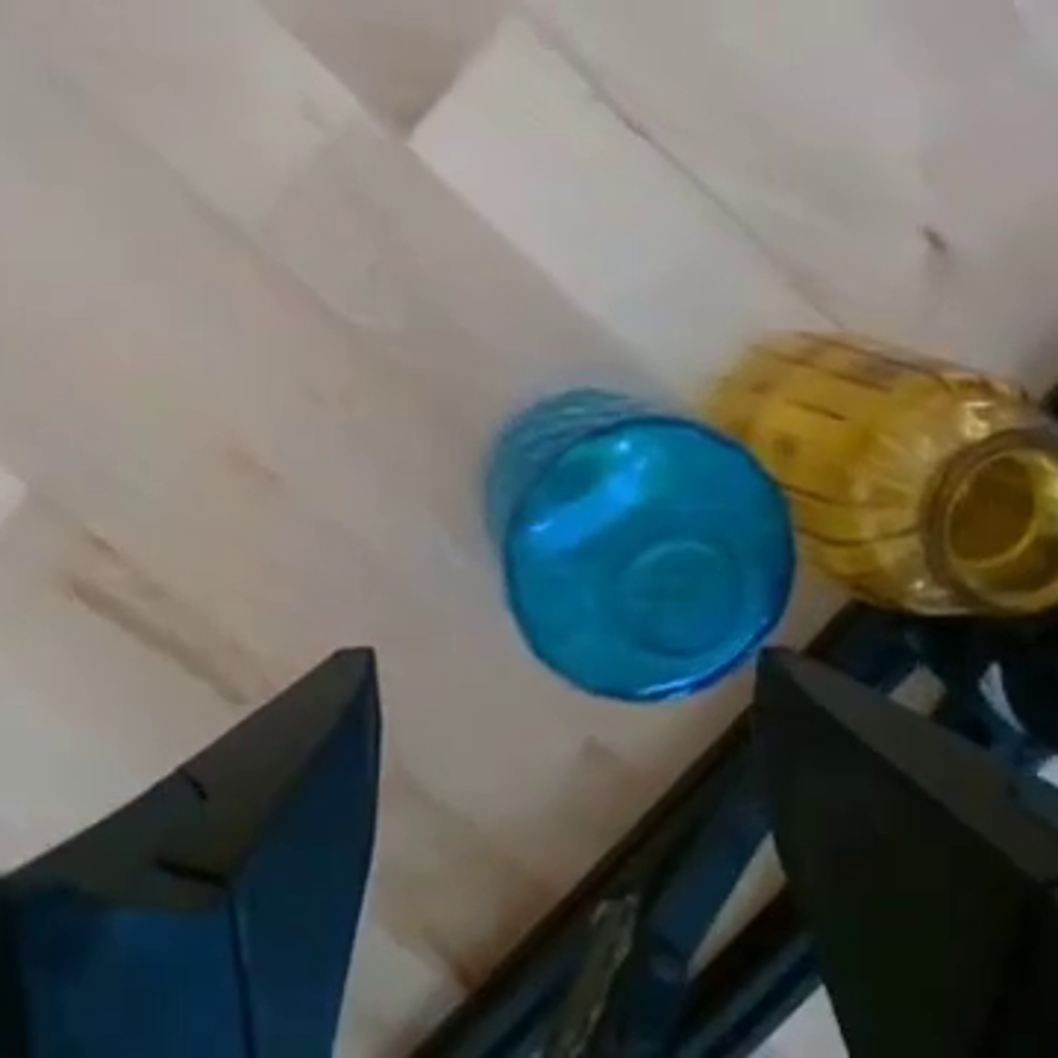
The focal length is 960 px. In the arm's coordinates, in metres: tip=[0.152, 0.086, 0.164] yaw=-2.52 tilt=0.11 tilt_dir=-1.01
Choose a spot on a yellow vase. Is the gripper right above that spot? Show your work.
Yellow vase: pixel (950, 498)
Where the gripper would land: (546, 526)
Error right in the picture ≈ 0.080 m
Error up in the picture ≈ 0.005 m
Picture right, in the arm's axes = (cos(yaw), sin(yaw)) = (cos(-2.52), sin(-2.52)) = (-0.813, -0.582)
Picture up, in the arm's axes = (-sin(yaw), cos(yaw)) = (0.582, -0.813)
Move = error right × picture right + error up × picture up = 0.080 × (-0.813, -0.582) + 0.005 × (0.582, -0.813) = (-0.062, -0.051) m
New position = tip + move = (0.152, 0.086) + (-0.062, -0.051) = (0.090, 0.035) m
Length of the move = √((-0.062)² + (-0.051)²) = 0.080 m
Lined up (within 0.02 m)? 0.080 ≥ 0.02, so no
